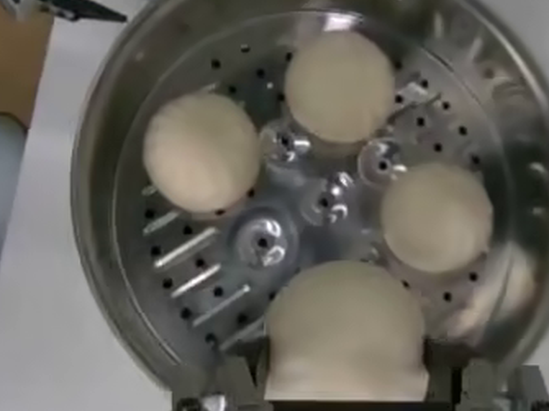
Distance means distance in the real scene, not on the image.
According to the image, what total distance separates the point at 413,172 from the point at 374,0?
122 mm

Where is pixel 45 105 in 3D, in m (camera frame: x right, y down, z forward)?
(-0.219, -0.095, 0.538)

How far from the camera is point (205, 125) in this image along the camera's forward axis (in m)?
0.34

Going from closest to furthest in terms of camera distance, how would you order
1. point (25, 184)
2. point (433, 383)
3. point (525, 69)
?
point (433, 383) < point (525, 69) < point (25, 184)

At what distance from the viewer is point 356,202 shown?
37.3cm

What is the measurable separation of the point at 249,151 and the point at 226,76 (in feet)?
0.24

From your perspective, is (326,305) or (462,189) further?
(462,189)

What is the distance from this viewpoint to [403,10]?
14.40 inches

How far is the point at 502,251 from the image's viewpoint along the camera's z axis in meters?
0.35

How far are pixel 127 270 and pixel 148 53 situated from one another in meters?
0.14

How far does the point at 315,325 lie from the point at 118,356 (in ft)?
1.03

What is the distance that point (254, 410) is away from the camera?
14.8cm

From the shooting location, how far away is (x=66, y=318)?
1.610 feet

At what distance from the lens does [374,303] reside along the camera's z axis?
0.23m

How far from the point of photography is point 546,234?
31.3cm

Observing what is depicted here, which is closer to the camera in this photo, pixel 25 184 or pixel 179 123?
pixel 179 123

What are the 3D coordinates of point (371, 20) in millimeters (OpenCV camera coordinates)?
(71, -134, 388)

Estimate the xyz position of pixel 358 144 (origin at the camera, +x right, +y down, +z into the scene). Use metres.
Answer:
(0.061, -0.043, 0.383)

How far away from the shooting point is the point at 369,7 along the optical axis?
1.234ft

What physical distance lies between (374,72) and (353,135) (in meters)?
0.04

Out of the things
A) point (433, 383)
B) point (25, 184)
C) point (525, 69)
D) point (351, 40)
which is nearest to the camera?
point (433, 383)

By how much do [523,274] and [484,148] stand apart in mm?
99

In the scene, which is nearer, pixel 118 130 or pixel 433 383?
pixel 433 383
